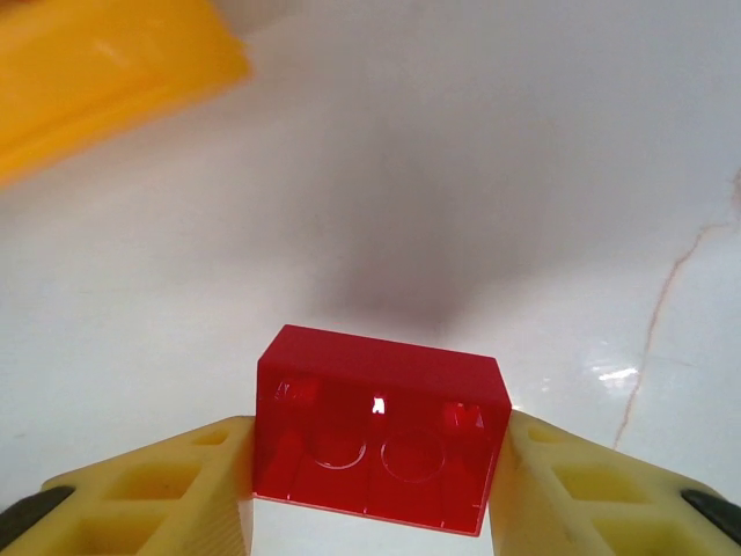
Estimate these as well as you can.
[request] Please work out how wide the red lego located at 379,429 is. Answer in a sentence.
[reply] It measures about 4.6 cm.
